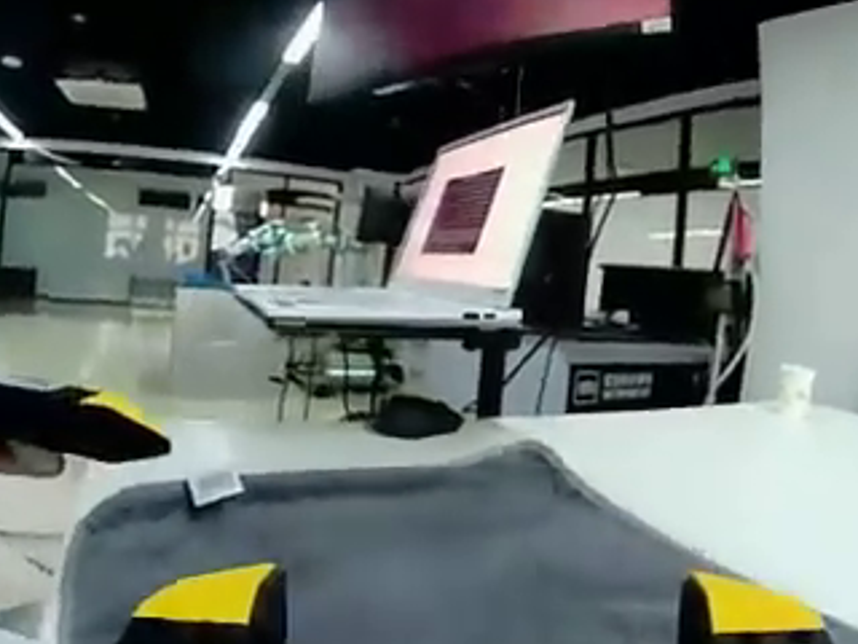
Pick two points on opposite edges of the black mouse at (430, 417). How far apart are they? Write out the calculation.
Real size ~ 9.0 cm
Endpoints: (376, 417), (462, 417)
Apparent size = 462 - 376 = 86 px
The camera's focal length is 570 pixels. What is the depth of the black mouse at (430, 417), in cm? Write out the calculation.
Depth = focal length * real size / apparent size = 570 * 9.0 / 86 = 59.7 cm
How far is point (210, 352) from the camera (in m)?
3.59
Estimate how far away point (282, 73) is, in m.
4.08
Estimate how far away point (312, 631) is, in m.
0.20
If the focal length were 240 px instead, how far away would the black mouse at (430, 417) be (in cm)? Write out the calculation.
Depth = focal length * real size / apparent size = 240 * 9.0 / 86 = 25.1 cm
